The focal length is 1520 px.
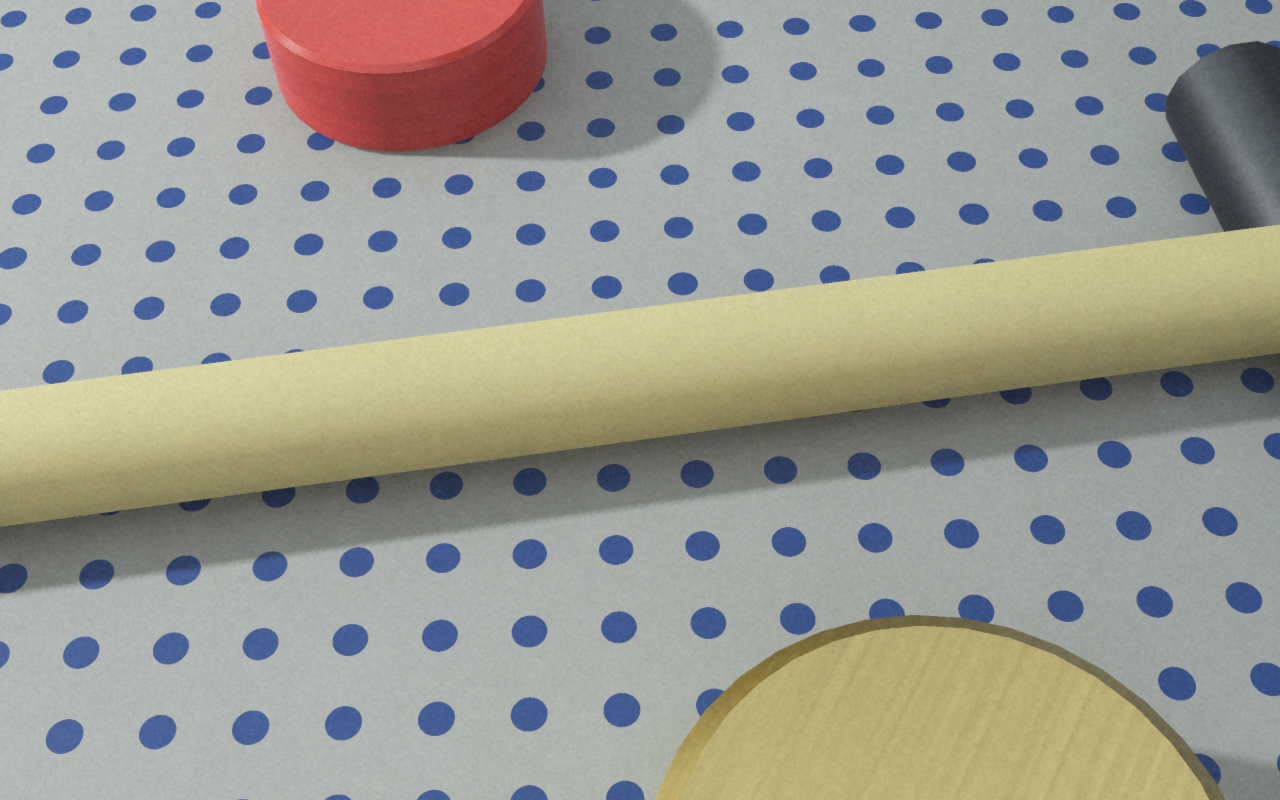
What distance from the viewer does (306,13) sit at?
0.331 metres

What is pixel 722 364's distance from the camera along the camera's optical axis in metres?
0.274

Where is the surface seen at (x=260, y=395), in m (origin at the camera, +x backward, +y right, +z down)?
(-0.269, -0.067, -0.001)

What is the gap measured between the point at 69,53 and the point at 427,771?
0.682 feet

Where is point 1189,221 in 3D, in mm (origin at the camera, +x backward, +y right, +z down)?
(-323, 117, -38)

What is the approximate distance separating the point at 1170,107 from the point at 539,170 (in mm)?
137

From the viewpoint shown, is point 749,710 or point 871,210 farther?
point 871,210

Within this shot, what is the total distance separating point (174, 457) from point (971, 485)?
14.5cm

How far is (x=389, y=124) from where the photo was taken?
0.333 metres

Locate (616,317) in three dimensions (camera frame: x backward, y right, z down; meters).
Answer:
(-0.279, -0.004, -0.015)

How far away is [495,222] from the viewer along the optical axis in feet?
1.074

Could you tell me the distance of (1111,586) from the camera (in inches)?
10.68

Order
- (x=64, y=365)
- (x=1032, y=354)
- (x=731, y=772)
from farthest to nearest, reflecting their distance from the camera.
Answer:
(x=64, y=365) > (x=1032, y=354) > (x=731, y=772)

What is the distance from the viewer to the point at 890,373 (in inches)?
10.94

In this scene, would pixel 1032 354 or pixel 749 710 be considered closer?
pixel 749 710

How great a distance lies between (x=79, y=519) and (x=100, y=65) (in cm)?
12.9

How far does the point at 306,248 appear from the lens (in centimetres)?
32.4

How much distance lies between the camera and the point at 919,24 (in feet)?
1.189

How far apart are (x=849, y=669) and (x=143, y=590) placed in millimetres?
131

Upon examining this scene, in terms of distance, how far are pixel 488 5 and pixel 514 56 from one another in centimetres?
1.2

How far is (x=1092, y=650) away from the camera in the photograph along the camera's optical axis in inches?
10.39

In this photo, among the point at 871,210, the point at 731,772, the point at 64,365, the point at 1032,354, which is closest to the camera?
the point at 731,772

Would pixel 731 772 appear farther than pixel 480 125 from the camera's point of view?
No
